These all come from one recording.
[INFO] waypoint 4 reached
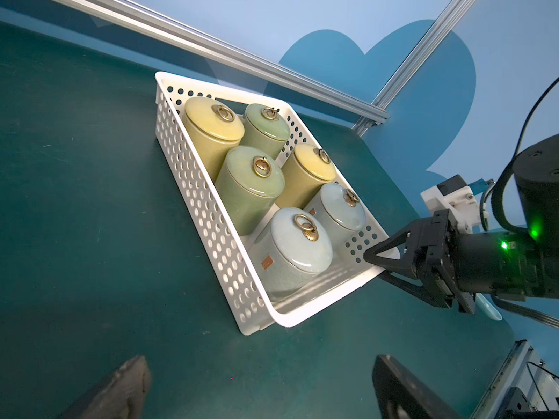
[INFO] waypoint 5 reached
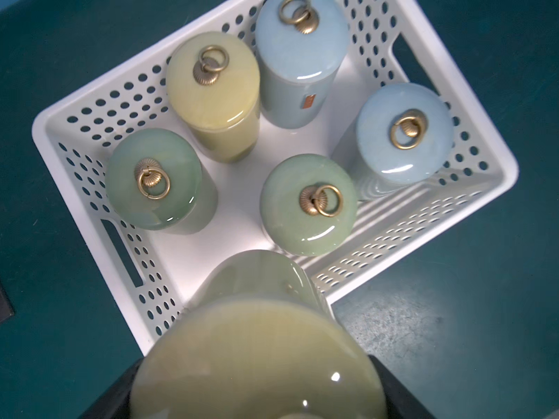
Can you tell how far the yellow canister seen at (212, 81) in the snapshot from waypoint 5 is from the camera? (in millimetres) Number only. 183
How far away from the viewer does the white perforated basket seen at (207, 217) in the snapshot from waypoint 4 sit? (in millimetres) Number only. 255
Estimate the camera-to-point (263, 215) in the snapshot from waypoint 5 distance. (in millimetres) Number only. 188
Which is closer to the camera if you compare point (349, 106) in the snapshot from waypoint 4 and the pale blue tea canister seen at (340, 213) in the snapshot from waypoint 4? pale blue tea canister seen at (340, 213) in the snapshot from waypoint 4
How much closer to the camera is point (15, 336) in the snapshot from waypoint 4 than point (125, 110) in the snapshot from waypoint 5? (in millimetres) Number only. 75
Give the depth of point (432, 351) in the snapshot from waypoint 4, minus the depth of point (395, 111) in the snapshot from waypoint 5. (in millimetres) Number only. 183
